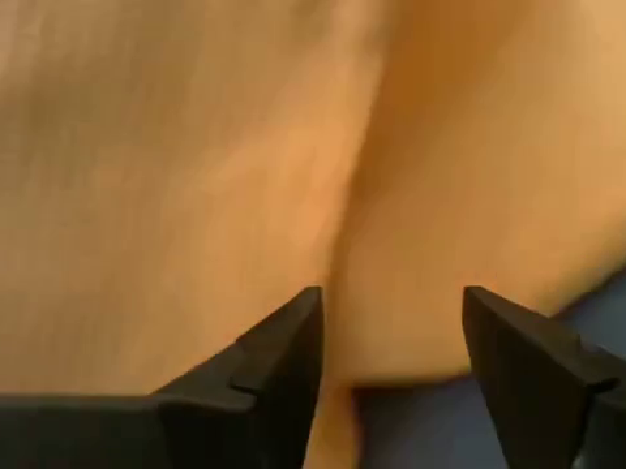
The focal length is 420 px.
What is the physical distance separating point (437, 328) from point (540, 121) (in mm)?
83

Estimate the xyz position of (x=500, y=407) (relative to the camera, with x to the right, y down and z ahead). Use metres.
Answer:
(0.039, 0.036, 0.083)

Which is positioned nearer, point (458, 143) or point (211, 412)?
point (211, 412)

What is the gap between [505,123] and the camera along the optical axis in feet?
0.483

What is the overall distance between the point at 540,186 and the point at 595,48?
5.1cm

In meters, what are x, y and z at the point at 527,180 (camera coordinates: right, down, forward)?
(0.077, -0.019, 0.144)

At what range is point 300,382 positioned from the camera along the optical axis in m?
0.079

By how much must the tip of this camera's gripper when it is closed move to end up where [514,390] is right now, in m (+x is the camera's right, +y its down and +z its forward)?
(0.017, 0.009, -0.032)

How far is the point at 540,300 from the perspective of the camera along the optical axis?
136mm

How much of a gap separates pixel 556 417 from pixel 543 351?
0.034ft

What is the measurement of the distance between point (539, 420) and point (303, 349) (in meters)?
0.043

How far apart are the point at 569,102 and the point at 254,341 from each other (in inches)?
5.33

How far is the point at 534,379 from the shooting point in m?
0.069

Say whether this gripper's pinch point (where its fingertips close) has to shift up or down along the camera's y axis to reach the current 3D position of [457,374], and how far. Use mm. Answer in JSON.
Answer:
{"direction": "down", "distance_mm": 27}

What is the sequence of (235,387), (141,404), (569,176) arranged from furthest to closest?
1. (569,176)
2. (235,387)
3. (141,404)

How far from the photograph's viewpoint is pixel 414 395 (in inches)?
5.88

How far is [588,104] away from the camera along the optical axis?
13.7 cm

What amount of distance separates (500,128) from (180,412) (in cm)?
14.6

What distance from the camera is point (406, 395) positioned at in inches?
5.97

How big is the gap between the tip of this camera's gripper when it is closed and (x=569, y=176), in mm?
85

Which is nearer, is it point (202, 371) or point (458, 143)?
point (202, 371)

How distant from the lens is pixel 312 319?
0.289 feet

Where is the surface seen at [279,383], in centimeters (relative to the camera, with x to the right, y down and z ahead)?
(-0.5, 2.3, 6.7)

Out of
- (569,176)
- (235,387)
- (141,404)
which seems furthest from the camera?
(569,176)

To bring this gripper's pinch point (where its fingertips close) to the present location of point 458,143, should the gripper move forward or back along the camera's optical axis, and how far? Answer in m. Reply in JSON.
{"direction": "forward", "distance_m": 0.044}

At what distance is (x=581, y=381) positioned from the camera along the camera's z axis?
5.7 cm
